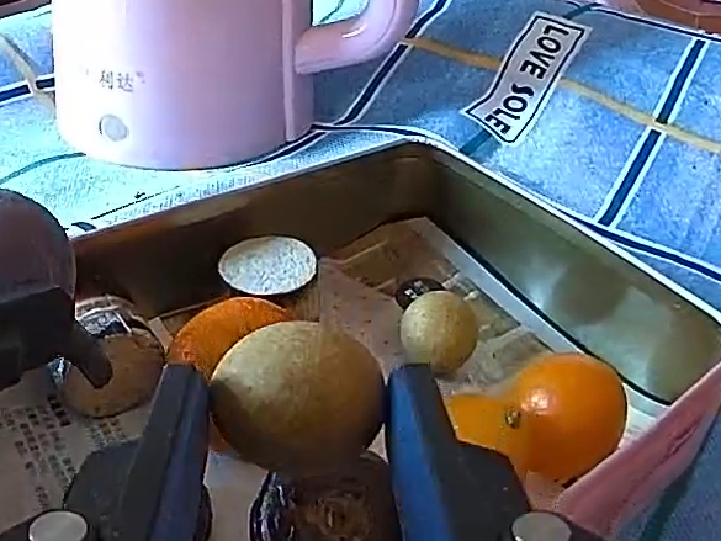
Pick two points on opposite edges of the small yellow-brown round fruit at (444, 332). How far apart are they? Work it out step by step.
Real size ≈ 2.5 cm
Edges: (401, 315), (476, 345)
Size in pixels = √((476 - 401)² + (345 - 315)²) = 81 px
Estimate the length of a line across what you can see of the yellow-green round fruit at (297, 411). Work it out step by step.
Real size ≈ 2.5 cm
Edges: (297, 322), (297, 472)
Size in pixels = 472 - 322 = 150 px
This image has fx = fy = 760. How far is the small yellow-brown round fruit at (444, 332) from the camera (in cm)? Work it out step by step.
Depth = focal length · real size / size in pixels = 760 · 2.5 / 81 = 23.5 cm
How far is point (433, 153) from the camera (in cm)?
28.3
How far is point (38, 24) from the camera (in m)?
0.47
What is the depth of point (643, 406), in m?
0.22
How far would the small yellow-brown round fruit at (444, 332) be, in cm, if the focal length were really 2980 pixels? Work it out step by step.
Depth = focal length · real size / size in pixels = 2980 · 2.5 / 81 = 92.0 cm
